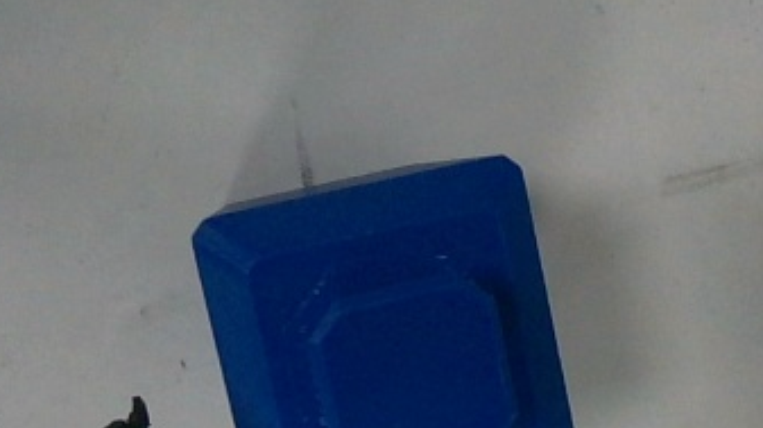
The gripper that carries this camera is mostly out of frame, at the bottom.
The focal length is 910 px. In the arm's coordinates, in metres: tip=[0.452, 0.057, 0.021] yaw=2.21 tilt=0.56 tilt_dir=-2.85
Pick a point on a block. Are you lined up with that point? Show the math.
Block: pixel (374, 302)
Where the gripper would land: (459, 414)
Error right in the image ≈ -0.010 m
Error up in the image ≈ 0.013 m
Image right, in the arm's axes = (cos(yaw), sin(yaw)) = (cos(2.21), sin(2.21)) = (-0.597, 0.803)
Image up, in the arm's axes = (-sin(yaw), cos(yaw)) = (-0.803, -0.597)
Move = error right · image right + error up · image up = -0.010 · (-0.597, 0.803) + 0.013 · (-0.803, -0.597) = (-0.004, -0.016) m
Target = tip + move = (0.452, 0.057) + (-0.004, -0.016) = (0.448, 0.041) m
Length of the move = √((-0.004)² + (-0.016)²) = 0.016 m
Lined up (within 0.02 m)? 0.016 < 0.02, so yes
